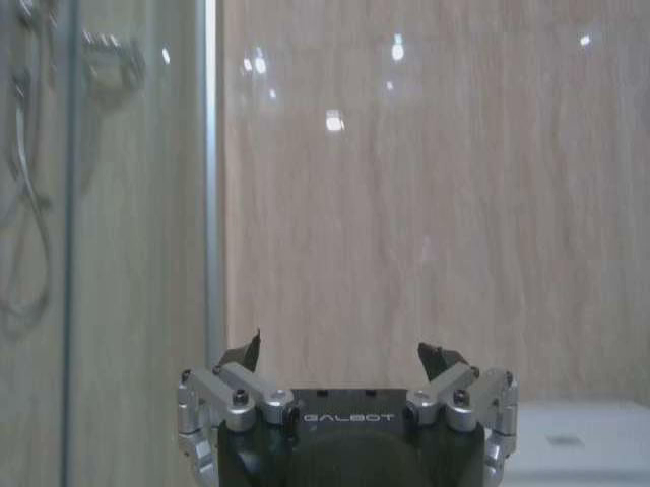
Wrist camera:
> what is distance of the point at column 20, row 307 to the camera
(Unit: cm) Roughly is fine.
78cm
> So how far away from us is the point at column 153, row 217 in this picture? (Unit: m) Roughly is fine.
0.78m
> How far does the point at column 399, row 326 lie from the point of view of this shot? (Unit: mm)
741mm
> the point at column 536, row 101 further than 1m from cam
no
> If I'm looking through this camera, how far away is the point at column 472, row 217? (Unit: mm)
751mm
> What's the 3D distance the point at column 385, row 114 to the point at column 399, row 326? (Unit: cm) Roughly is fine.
38cm
